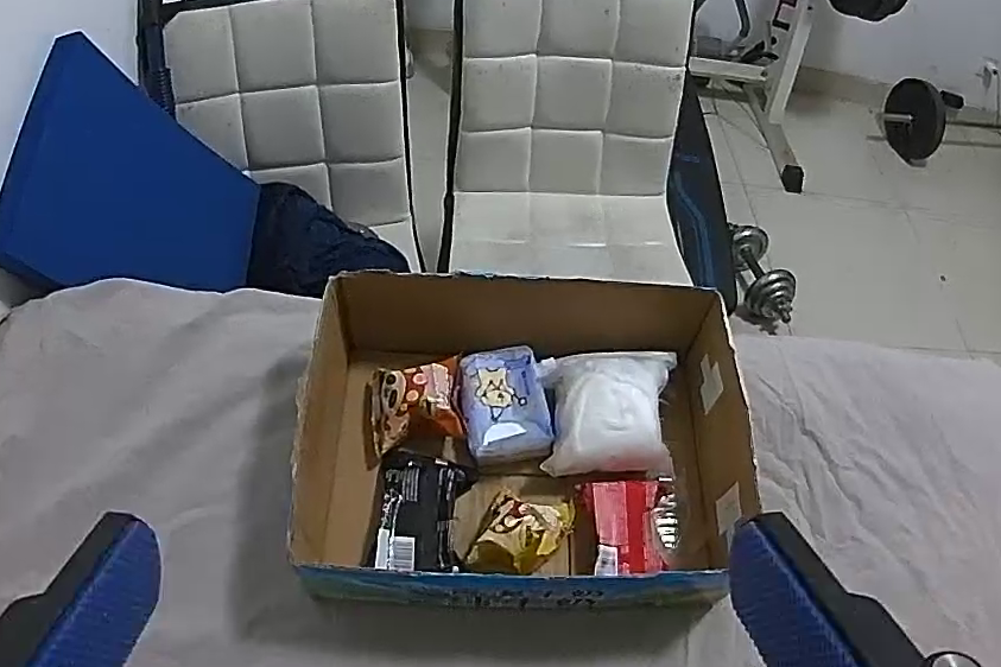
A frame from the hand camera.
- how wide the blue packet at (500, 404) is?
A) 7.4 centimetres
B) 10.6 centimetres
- A
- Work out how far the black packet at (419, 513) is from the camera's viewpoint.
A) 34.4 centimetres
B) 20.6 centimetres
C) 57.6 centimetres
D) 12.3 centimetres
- C
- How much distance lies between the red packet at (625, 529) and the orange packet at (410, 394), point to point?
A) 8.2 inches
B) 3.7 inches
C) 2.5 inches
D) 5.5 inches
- A
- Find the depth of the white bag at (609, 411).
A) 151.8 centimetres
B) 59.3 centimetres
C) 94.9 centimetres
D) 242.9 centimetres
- B
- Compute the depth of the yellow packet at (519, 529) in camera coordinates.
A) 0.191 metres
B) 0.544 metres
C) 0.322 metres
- B
